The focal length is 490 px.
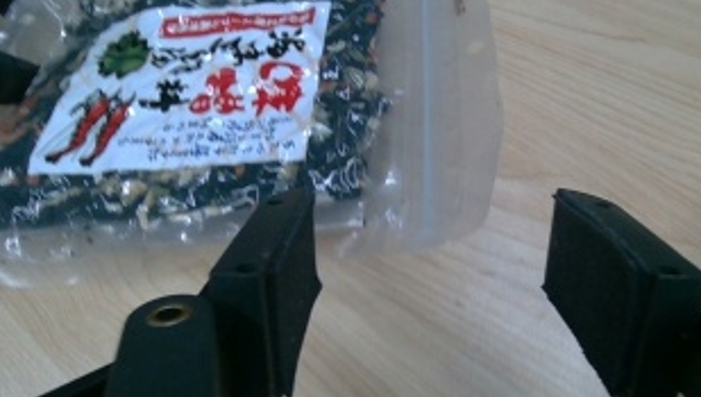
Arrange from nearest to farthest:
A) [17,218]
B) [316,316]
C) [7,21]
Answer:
[316,316] < [17,218] < [7,21]

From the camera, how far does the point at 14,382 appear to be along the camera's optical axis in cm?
17.7

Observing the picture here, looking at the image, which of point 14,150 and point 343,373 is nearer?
point 343,373

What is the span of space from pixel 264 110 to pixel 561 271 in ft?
0.47

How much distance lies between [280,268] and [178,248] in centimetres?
13.4

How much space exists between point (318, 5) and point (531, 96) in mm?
110

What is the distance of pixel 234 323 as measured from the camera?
2.99 inches

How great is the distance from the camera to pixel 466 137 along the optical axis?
0.21 meters

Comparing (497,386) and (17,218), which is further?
(17,218)

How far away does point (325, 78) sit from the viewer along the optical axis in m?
0.22

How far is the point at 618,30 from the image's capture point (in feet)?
0.77

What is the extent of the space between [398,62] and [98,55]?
139mm

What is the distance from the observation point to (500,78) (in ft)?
0.75

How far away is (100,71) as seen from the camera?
22.9 cm

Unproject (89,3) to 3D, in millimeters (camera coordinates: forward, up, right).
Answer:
(279, 106, -140)

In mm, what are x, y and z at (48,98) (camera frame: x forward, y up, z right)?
(227, 44, -132)

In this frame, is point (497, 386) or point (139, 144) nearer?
point (497, 386)

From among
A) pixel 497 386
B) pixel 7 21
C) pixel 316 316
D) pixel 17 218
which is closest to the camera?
pixel 497 386

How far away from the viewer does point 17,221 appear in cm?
20.1

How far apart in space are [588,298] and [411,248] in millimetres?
101

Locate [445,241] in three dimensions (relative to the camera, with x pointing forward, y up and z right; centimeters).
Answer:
(18.6, -1.6, 3.7)

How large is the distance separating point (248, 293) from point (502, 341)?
4.58 inches

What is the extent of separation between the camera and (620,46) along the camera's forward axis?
0.23 metres
